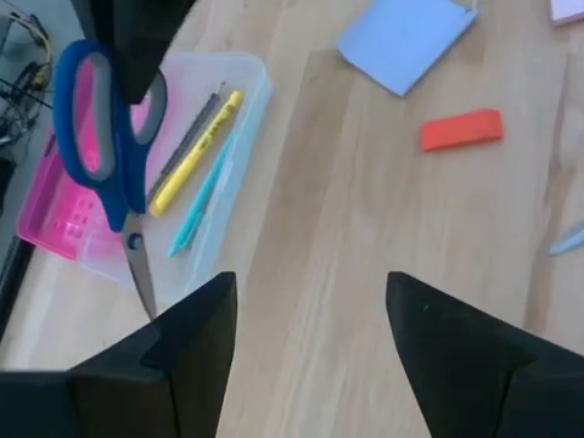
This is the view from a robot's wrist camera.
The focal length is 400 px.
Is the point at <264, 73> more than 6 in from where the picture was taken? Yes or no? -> yes
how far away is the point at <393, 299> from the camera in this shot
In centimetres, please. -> about 10.4 cm
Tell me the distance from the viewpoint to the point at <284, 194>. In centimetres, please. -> about 31.7 cm
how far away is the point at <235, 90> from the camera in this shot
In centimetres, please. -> about 36.2 cm
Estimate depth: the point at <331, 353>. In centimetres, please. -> about 26.5 cm
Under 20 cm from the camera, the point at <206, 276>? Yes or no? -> no
